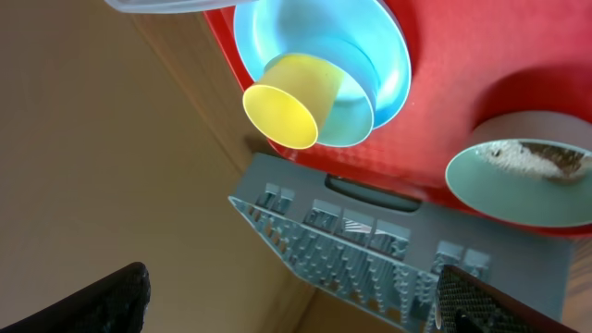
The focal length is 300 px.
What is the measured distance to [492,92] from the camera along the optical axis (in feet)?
0.813

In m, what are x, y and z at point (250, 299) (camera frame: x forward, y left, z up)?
(0.858, 0.123, -0.384)

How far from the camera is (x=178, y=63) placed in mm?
465

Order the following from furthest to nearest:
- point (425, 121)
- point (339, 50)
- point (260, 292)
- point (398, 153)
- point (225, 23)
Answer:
1. point (260, 292)
2. point (398, 153)
3. point (225, 23)
4. point (425, 121)
5. point (339, 50)

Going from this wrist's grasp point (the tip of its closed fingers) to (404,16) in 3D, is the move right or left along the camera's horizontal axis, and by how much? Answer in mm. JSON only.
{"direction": "right", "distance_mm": 88}

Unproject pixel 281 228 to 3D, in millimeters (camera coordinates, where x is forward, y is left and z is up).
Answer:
(643, 25, -134)

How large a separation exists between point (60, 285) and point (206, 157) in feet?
1.007

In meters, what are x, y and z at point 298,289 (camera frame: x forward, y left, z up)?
(1.083, -0.018, -0.450)

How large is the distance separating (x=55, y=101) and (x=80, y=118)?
0.034m

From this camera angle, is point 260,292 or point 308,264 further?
point 260,292

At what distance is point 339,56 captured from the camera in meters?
0.255

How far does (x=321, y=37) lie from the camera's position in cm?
27.7

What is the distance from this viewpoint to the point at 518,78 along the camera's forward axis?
0.228 meters

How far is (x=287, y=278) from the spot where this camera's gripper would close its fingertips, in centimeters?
100.9

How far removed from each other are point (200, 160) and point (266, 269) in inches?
18.21

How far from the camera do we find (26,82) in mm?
345

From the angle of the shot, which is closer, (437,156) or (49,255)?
(437,156)

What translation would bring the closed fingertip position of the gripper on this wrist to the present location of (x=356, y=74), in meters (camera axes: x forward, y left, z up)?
(0.159, -0.054, 0.112)

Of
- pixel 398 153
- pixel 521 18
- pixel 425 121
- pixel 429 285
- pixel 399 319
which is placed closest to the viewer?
pixel 521 18

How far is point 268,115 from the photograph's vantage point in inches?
11.37

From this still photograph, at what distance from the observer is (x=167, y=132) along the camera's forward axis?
520 mm

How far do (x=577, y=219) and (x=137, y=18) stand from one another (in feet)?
1.843

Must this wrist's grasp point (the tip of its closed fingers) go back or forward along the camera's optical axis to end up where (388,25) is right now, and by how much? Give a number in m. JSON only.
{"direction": "forward", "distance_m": 0.143}

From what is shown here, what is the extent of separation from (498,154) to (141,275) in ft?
1.029

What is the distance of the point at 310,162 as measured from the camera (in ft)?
1.585

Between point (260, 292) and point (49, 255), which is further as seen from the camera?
point (260, 292)

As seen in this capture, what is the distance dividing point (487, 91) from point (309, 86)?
149mm
